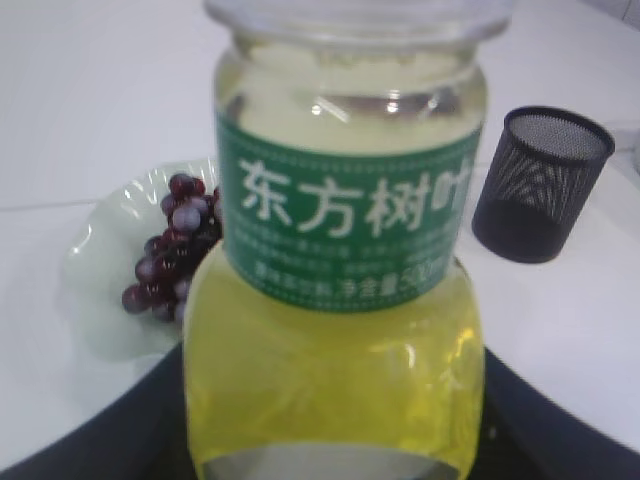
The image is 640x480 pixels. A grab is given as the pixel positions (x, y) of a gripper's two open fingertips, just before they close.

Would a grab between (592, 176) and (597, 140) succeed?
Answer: No

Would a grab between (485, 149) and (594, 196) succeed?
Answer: Yes

